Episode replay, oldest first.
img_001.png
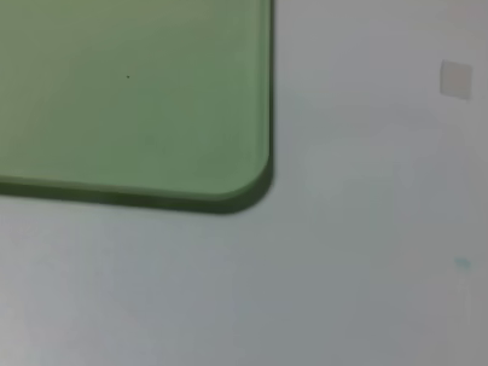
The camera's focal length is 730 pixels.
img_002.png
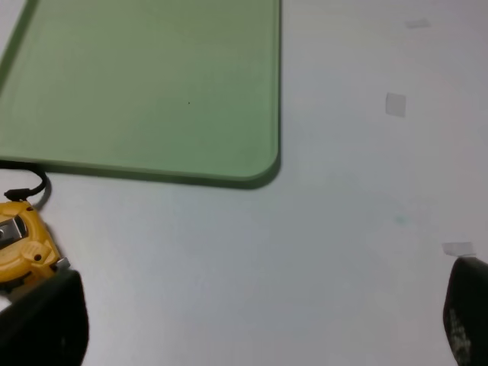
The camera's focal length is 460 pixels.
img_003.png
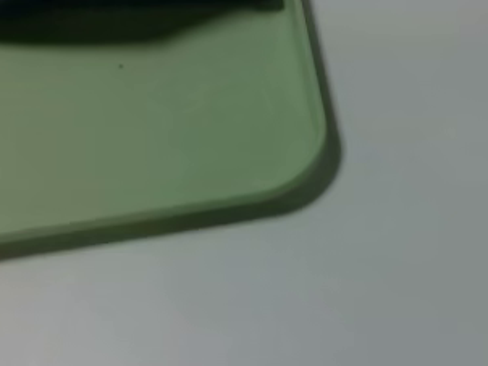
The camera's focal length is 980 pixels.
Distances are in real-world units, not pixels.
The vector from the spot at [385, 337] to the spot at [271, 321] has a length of 3.7 cm.
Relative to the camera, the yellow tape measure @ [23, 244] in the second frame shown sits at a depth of 34.0 cm.
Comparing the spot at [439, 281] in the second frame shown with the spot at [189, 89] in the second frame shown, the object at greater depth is the spot at [189, 89] in the second frame shown.
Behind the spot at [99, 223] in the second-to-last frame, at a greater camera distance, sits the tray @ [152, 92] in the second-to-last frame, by 8.2 cm.
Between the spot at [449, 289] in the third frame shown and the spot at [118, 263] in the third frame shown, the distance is 11.0 cm.
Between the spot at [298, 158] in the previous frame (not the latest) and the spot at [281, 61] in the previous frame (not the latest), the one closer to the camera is the spot at [298, 158] in the previous frame (not the latest).
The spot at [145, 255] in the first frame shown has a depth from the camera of 38.9 cm.
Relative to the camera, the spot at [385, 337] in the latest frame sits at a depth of 30.6 cm.
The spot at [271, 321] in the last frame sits 31.4 cm from the camera.
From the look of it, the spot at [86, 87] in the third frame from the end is 44.7 cm from the camera.
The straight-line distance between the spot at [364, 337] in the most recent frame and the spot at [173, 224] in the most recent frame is 7.7 cm.
